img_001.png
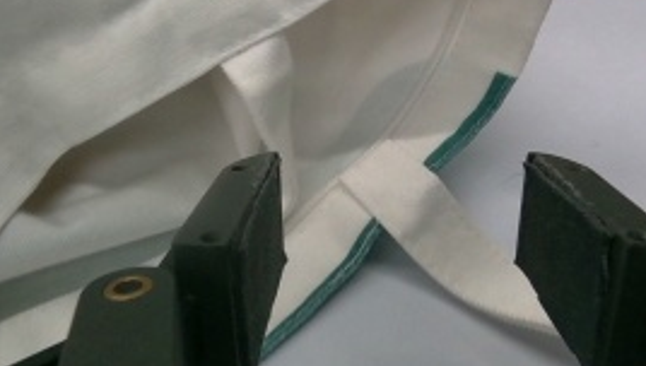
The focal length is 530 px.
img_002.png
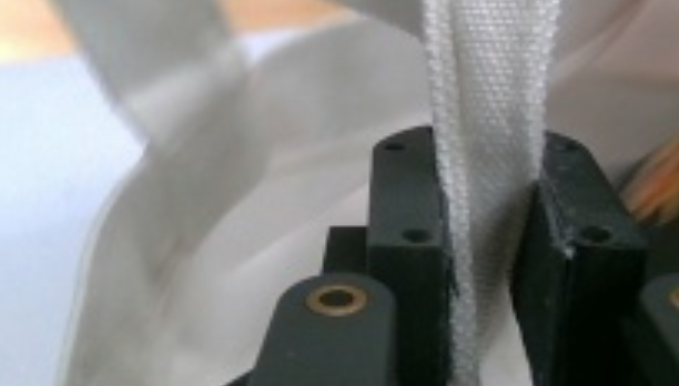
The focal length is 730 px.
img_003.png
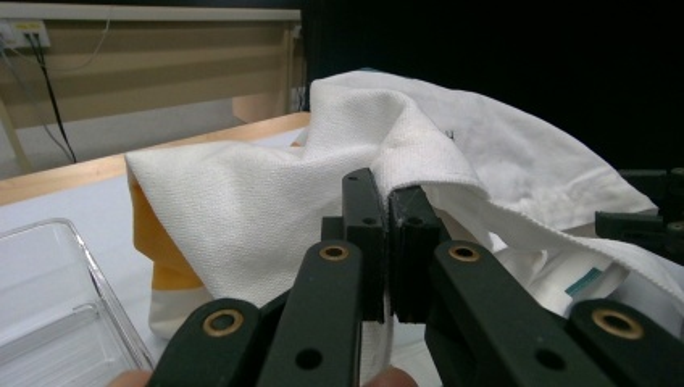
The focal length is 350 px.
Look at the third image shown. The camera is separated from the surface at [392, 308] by 3.6 inches.
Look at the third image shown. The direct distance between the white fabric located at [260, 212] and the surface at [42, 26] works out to 57.4 inches.
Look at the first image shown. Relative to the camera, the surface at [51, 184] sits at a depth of 6.8 inches.
